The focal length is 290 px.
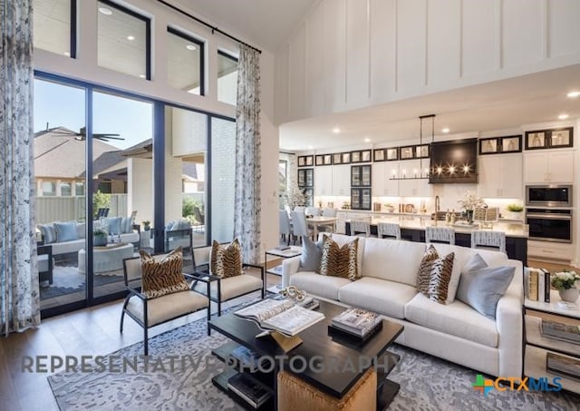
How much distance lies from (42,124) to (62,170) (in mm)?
559

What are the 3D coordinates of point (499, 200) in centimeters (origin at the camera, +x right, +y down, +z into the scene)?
(511, -13, 699)

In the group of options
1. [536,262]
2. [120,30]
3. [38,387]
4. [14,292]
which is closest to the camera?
[38,387]

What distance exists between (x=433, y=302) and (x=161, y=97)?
14.8 feet

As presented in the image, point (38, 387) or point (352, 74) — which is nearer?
point (38, 387)

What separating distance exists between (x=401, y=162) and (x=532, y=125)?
2934 mm

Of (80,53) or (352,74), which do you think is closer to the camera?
(80,53)

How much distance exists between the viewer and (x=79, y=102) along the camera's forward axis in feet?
12.1

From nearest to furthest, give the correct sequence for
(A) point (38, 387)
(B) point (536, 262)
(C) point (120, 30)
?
(A) point (38, 387) < (C) point (120, 30) < (B) point (536, 262)

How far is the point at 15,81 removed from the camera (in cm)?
304

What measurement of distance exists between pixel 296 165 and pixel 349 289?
785cm

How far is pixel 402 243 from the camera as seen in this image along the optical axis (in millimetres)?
3430

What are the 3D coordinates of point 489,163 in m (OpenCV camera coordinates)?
(4.82, -1.01, 6.92)

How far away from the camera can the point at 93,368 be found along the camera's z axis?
8.00 ft

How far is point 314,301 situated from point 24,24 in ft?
13.7

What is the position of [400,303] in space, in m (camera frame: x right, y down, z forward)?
(1.05, 0.94, 2.74)

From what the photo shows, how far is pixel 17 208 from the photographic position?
3062mm

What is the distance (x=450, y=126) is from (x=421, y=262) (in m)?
4.75

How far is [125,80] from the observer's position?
13.1 feet

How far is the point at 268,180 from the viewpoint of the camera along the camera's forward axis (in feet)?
20.3

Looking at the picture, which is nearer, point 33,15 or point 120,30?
point 33,15

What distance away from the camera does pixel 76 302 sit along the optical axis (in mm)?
3662

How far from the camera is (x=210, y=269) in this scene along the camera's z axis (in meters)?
3.57
